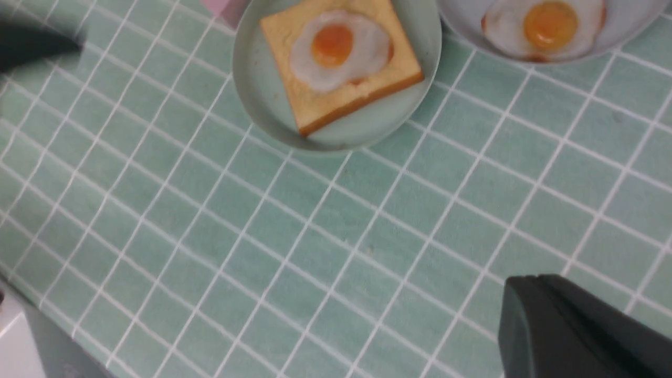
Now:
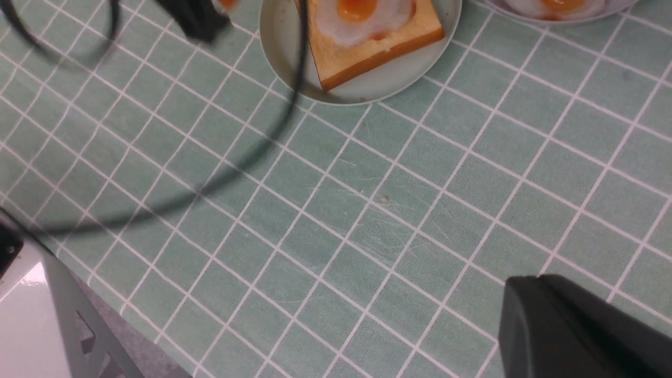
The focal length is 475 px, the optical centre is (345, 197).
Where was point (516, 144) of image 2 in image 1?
[503, 191]
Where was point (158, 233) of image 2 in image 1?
[140, 285]
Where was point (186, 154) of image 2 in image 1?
[165, 202]
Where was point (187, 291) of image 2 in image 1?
[171, 344]
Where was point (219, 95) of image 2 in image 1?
[195, 140]
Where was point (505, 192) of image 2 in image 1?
[493, 242]
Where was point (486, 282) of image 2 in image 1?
[476, 336]
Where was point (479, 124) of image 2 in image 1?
[464, 170]
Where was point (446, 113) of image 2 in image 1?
[430, 157]
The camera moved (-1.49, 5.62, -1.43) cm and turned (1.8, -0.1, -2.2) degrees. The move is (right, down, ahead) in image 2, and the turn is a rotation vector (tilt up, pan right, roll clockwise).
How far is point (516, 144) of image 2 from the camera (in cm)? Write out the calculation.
In image 1: (503, 191)
Lens distortion: small
Corrected for the turn = (503, 191) rotated by (-1.8, 0.1, 2.2) degrees = (504, 212)
Shift in y = 212 - 144 = 68 px
Pixels from centre = 212 - 197 = 15 px
Depth = (focal length * move down - pixels from centre * move ahead) / shift = (475 * 5.62 - 15 * (-1.43)) / 68 = (2669.5 - (-21.45)) / 68 = 2690.95 / 68 = 39.6 cm
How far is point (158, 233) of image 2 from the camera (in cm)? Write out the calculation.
In image 1: (140, 285)
Lens distortion: small
Corrected for the turn = (140, 285) rotated by (-1.8, 0.1, 2.2) degrees = (136, 292)
Shift in y = 292 - 233 = 59 px
Pixels from centre = 292 - 197 = 95 px
Depth = (focal length * move down - pixels from centre * move ahead) / shift = (475 * 5.62 - 95 * (-1.43)) / 59 = (2669.5 - (-135.85)) / 59 = 2805.35 / 59 = 47.5 cm
